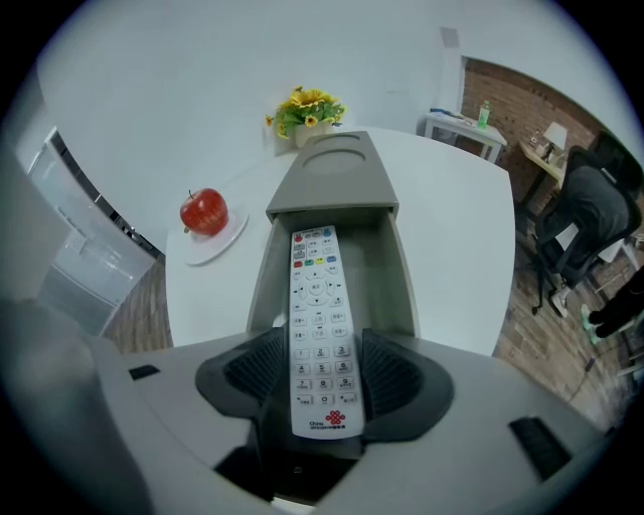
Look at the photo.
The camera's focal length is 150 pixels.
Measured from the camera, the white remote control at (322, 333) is 10.0 centimetres away.
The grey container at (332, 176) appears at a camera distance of 15.1 centimetres.
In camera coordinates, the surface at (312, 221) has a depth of 14.4 centimetres.
